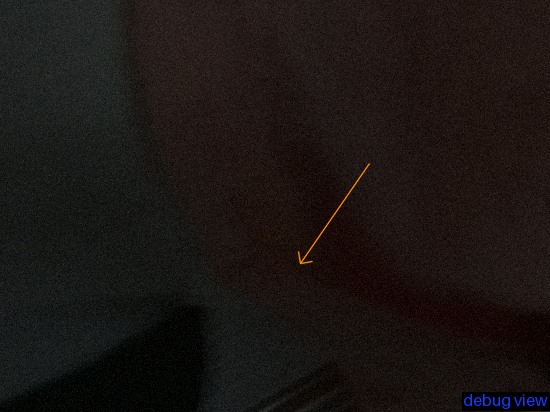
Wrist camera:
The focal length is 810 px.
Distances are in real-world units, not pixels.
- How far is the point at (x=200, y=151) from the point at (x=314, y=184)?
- ~0.018 m.
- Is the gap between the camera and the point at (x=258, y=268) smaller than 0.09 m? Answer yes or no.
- No.
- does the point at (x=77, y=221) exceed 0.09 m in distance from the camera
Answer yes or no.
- Yes.
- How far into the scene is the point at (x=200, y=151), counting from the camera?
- ~0.126 m.
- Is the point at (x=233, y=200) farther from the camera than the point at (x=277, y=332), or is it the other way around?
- The point at (x=277, y=332).
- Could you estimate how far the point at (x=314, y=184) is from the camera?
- ~0.131 m.
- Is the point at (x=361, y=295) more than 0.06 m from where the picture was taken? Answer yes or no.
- Yes.
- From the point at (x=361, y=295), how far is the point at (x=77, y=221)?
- ~0.048 m.
